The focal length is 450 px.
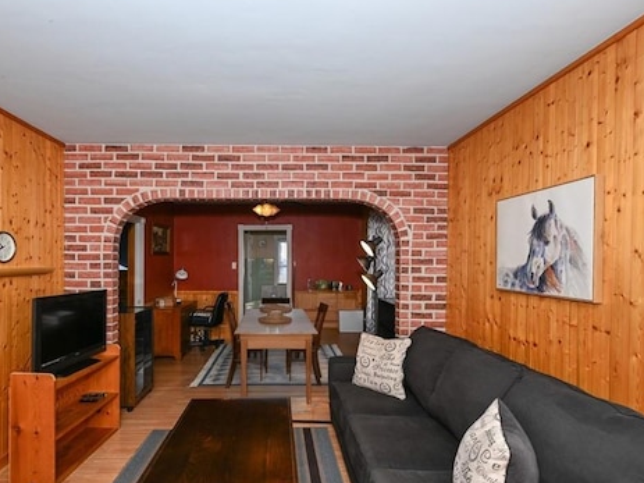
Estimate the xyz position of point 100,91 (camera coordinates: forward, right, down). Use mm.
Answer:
(2575, -1285, -870)

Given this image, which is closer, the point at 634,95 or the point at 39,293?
the point at 634,95

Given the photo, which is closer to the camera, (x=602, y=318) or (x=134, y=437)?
(x=602, y=318)

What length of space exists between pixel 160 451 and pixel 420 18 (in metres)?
2.29

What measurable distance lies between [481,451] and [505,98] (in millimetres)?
2130

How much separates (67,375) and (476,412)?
2.50 metres

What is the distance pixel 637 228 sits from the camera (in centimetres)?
201

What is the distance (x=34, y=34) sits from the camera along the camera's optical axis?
75.2 inches

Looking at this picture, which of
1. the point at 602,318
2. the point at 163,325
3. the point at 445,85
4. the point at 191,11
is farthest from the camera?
the point at 163,325

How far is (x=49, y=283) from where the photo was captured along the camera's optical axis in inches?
138

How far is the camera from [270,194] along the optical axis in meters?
3.87

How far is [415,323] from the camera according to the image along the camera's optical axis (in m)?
4.01

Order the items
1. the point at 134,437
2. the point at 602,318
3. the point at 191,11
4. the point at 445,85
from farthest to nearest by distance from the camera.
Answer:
the point at 134,437 → the point at 445,85 → the point at 602,318 → the point at 191,11

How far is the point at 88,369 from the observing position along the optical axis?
3.10 metres

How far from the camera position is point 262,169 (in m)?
3.86

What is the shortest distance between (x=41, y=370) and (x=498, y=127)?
3.40 metres

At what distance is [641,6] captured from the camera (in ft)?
6.21

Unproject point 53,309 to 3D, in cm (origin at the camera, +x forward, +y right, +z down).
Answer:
(289, -180, 46)

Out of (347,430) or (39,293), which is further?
(39,293)

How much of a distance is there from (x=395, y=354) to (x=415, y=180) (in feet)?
5.13

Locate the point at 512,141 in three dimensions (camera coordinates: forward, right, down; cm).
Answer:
(307, 122, -64)

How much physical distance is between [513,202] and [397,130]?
100 cm

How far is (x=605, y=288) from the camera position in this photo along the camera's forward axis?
7.16ft
